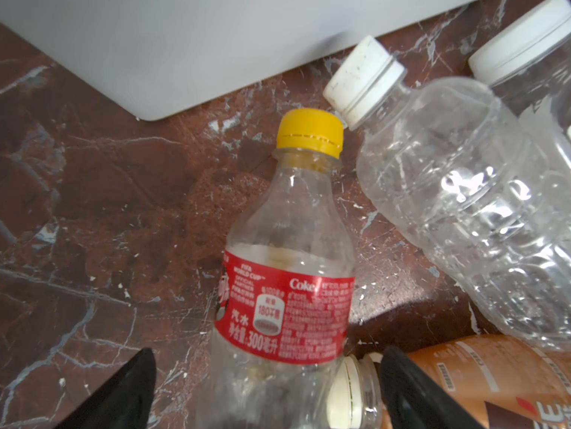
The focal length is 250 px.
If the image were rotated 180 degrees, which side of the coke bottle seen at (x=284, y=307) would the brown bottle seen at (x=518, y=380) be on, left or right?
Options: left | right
left
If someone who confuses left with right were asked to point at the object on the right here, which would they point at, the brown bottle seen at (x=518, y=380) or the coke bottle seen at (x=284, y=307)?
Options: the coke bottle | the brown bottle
the coke bottle
